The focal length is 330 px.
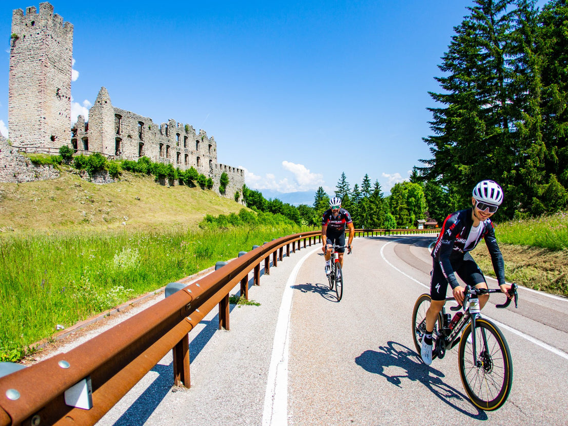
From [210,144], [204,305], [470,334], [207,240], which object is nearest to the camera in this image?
[470,334]

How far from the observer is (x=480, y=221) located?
375 cm

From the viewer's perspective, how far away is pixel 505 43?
24147 millimetres

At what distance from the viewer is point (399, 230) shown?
150 feet

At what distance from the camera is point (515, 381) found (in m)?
3.79

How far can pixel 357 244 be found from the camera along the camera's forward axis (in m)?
25.9

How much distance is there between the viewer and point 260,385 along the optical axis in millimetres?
3410

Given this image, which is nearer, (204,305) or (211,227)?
(204,305)

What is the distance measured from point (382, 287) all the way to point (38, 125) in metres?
44.6

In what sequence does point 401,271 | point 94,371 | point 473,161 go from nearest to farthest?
1. point 94,371
2. point 401,271
3. point 473,161

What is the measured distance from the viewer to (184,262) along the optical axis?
970 cm

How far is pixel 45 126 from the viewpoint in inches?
1533

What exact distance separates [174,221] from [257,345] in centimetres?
3558

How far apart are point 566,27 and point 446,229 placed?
27.2 metres

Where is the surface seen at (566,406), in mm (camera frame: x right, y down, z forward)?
(2754, 1889, 3211)

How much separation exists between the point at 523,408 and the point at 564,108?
949 inches

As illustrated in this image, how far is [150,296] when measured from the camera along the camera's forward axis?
6430mm

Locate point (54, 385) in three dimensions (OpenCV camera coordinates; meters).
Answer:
(-1.07, 0.81, 1.55)

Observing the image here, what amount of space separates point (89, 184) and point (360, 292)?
127 ft

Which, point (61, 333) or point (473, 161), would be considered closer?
point (61, 333)

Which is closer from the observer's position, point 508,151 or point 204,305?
point 204,305

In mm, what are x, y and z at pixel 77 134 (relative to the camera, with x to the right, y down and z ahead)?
(-28821, -10874, 47250)

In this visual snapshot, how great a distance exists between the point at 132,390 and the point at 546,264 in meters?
12.0
